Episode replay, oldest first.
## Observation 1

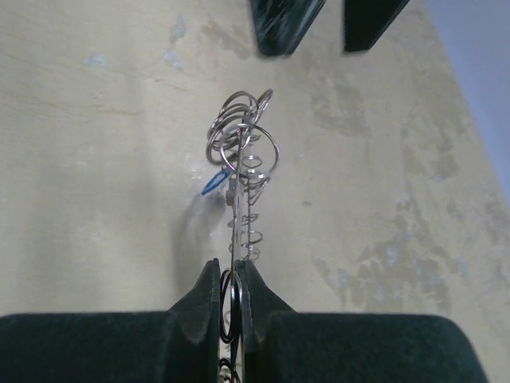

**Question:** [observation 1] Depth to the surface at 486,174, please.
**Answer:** About 49.7 centimeters.

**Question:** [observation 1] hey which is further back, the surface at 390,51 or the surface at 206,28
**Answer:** The farther one is the surface at 390,51.

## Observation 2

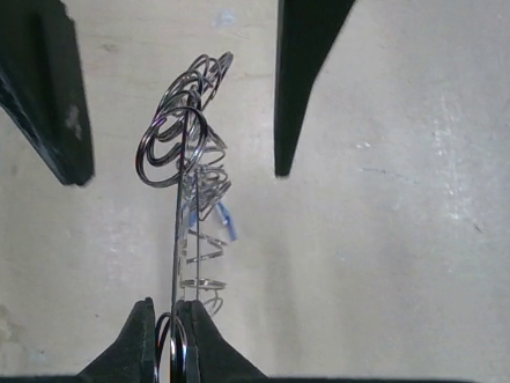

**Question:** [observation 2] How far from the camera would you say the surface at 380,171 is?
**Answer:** 32.1 centimeters or so.

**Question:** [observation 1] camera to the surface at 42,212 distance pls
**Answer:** Maybe 23.7 centimeters.

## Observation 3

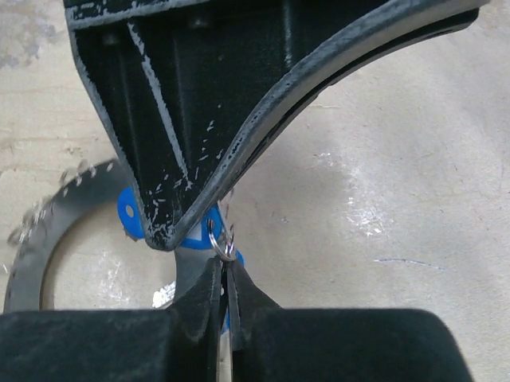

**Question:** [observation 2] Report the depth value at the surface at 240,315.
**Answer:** Approximately 30.1 centimeters.

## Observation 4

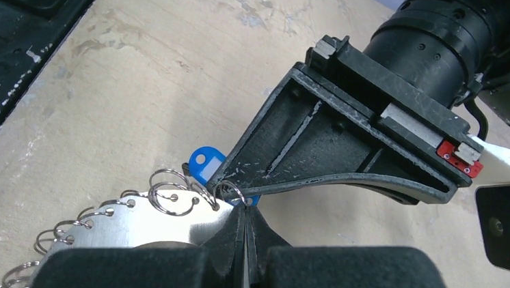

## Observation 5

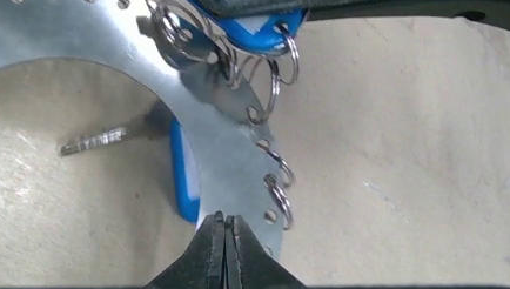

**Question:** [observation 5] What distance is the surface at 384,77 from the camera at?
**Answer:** Maybe 30.0 centimeters.

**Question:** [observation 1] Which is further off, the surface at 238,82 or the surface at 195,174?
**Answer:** The surface at 238,82 is deeper.

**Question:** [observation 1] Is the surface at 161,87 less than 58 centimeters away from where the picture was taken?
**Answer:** yes

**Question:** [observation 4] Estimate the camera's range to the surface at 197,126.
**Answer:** 24.5 centimeters.

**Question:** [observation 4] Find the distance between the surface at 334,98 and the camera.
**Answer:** Approximately 14.9 centimeters.

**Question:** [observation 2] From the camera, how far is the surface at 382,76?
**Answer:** Its depth is about 34.1 centimeters.

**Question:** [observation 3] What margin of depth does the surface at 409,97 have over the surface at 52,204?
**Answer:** by 3.3 centimeters

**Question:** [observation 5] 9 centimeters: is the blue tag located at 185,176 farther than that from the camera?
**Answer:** yes

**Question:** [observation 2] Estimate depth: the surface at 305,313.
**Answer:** Maybe 29.8 centimeters.

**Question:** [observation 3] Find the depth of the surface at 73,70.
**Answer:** Close to 25.6 centimeters.

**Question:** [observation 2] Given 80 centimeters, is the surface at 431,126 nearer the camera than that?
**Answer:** yes

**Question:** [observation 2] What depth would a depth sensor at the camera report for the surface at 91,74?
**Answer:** Somewhere near 36.5 centimeters.

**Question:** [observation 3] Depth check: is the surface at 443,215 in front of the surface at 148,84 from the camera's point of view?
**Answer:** no

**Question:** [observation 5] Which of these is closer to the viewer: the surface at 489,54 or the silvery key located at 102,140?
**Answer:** the silvery key located at 102,140

